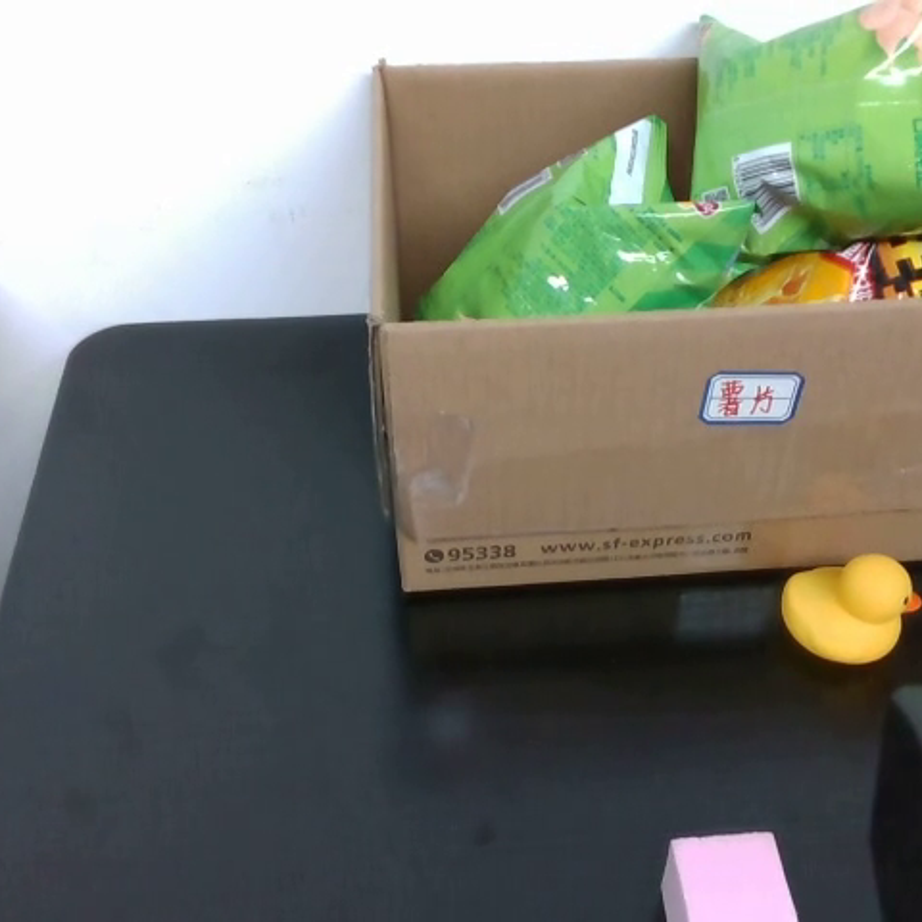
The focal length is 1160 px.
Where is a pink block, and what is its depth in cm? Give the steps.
Pixel: (721, 878)
Opposite edges: (665, 876), (784, 876)
Size in the image = 784 - 665 = 119 px
True size ≈ 4.0 cm
Distance from the camera = focal length × true size / size in the image = 1160 × 4.0 / 119 = 39.0 cm
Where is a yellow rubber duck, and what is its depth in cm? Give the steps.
Pixel: (844, 613)
Opposite edges: (788, 630), (916, 595)
Size in the image = √((916 - 788)² + (630 - 595)²) = 133 px
True size ≈ 5.5 cm
Distance from the camera = focal length × true size / size in the image = 1160 × 5.5 / 133 = 48.0 cm
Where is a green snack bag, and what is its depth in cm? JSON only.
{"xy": [874, 123], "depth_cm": 47.0}
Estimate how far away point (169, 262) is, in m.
0.639
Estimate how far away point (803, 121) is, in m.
0.485
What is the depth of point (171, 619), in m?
0.508
